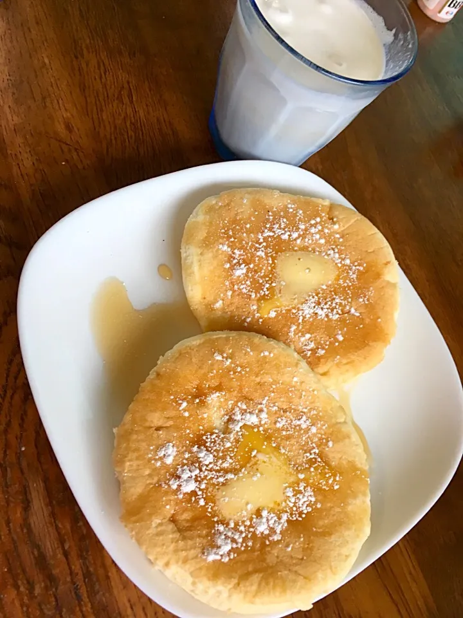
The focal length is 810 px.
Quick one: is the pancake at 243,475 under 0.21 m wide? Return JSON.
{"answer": true}
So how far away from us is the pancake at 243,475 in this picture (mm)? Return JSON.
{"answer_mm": 337}
